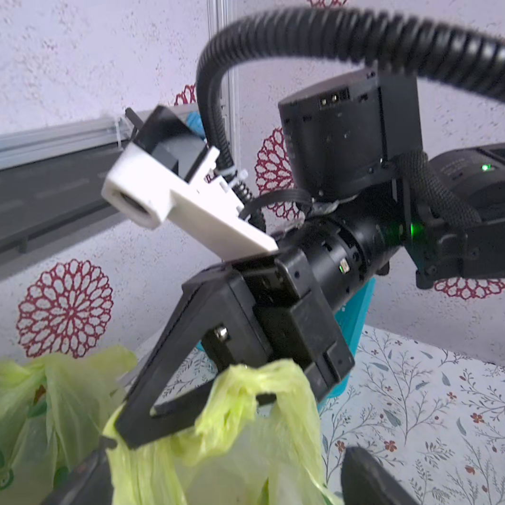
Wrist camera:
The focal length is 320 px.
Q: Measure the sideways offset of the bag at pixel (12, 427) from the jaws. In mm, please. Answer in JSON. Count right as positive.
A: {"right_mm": -193}
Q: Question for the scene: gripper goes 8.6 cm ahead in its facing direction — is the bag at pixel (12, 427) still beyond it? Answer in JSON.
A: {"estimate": true}
